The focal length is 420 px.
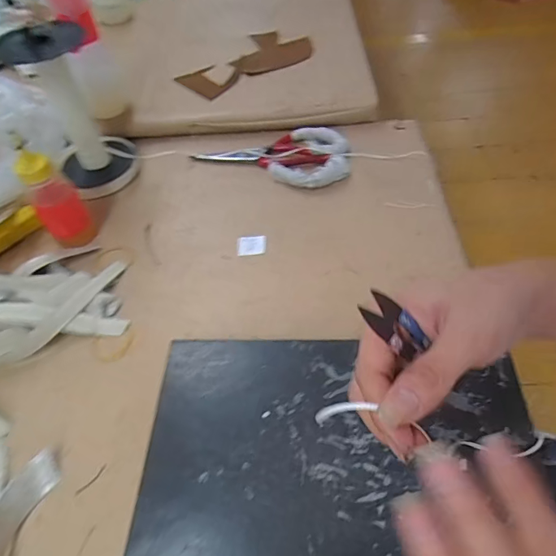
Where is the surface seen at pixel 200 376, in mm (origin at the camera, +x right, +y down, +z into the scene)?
(-69, 88, 380)

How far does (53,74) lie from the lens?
490mm

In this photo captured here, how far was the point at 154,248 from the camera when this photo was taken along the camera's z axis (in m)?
0.508

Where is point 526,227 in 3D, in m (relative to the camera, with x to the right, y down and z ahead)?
(0.871, -0.177, 1.490)

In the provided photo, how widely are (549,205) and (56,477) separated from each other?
1665mm

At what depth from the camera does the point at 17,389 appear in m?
0.407

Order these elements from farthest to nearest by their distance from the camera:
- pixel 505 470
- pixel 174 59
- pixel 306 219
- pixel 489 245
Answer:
1. pixel 489 245
2. pixel 174 59
3. pixel 306 219
4. pixel 505 470

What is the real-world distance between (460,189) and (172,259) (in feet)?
4.398

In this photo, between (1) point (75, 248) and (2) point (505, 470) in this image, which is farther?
(1) point (75, 248)

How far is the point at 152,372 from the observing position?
0.413 m

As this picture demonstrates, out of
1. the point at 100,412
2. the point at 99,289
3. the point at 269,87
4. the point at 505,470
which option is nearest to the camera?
the point at 505,470

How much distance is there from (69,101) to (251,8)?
570 millimetres

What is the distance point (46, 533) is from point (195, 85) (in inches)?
23.47

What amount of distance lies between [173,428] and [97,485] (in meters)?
0.078

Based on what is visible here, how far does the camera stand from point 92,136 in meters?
0.543

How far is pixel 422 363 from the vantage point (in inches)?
7.85

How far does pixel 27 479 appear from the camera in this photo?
1.148 ft

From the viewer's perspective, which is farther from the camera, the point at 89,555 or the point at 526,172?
the point at 526,172

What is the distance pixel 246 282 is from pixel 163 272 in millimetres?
98

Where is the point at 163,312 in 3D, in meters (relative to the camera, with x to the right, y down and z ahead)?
(-0.121, 0.037, 0.449)

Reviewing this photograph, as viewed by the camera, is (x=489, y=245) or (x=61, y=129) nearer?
(x=61, y=129)

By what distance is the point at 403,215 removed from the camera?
506mm

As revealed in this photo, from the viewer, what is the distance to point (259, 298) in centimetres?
45.5
